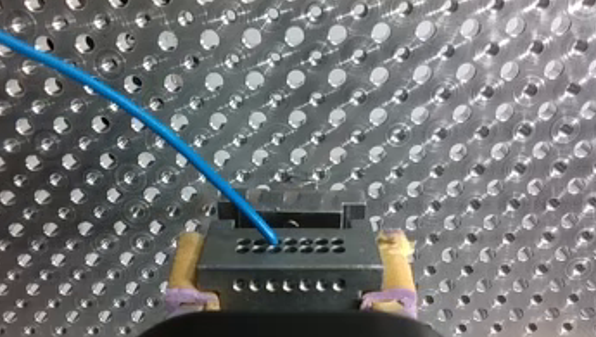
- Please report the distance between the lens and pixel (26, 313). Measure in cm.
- Approximately 31.3 centimeters.
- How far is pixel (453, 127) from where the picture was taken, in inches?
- Approximately 10.7 inches.
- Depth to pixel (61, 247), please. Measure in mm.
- Approximately 294 millimeters.
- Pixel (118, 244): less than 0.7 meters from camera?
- Yes.
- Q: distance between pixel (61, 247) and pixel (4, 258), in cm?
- Approximately 3.6 centimeters.
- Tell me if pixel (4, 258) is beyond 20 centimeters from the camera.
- Yes.
